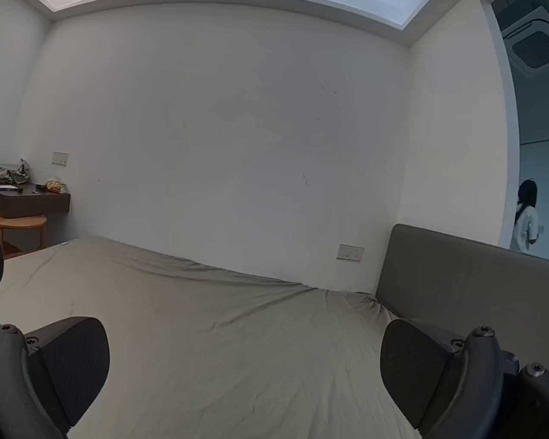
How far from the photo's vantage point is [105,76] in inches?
50.41

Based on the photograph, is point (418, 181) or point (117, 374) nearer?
point (117, 374)

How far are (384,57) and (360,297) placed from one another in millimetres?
1673

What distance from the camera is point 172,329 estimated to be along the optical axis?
2.436 ft

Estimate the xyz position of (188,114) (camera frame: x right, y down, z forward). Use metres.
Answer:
(-0.530, -0.661, 1.369)

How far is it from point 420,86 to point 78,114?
2.48 metres

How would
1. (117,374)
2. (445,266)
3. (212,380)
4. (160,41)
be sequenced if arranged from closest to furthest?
(117,374)
(212,380)
(445,266)
(160,41)

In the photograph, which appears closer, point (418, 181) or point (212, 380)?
point (212, 380)

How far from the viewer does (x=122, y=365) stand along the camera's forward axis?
0.49 metres

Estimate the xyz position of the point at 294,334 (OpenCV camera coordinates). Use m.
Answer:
(0.087, 0.459, 0.914)

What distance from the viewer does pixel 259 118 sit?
1.41 metres

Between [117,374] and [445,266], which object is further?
[445,266]

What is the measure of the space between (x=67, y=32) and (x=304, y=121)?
2.27 m

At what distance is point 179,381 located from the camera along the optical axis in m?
0.52

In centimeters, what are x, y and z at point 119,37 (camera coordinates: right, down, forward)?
(-115.0, -139.3, 124.8)

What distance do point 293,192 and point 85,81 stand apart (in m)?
1.77

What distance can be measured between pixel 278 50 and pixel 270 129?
1.893 ft

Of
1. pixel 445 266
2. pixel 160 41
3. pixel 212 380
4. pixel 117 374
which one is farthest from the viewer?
pixel 160 41

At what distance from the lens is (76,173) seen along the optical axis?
1347mm

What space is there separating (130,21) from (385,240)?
8.214 ft

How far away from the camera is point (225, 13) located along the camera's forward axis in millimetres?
1298

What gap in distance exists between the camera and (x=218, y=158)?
141.3cm

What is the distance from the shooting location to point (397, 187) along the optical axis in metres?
1.51
